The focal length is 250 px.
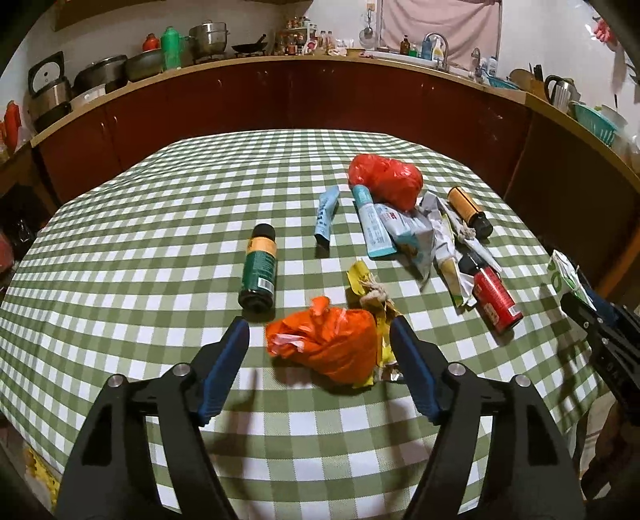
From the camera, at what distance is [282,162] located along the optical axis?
1.069 ft

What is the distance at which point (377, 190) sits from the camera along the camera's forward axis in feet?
0.786

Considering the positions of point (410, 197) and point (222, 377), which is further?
point (410, 197)

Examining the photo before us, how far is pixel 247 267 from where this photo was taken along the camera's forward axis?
16.4cm

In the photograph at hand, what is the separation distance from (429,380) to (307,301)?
0.112 meters

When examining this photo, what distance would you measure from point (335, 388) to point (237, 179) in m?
0.267

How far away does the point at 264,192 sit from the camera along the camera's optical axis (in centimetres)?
27.1

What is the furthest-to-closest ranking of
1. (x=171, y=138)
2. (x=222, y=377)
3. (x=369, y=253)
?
(x=171, y=138)
(x=369, y=253)
(x=222, y=377)

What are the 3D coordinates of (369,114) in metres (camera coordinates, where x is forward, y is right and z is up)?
(1.572, 0.352, 1.069)

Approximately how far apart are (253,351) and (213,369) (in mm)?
72

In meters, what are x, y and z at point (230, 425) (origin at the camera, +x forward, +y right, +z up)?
(0.110, -0.051, -0.094)

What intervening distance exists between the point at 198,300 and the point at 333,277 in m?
0.105

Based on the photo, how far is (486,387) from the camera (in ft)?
0.208

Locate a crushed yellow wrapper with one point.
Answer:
(370, 292)

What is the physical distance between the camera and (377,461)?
97mm

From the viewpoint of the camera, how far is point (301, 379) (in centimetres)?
13.4

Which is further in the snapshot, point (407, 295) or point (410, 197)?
point (410, 197)

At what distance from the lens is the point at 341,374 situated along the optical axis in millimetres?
119
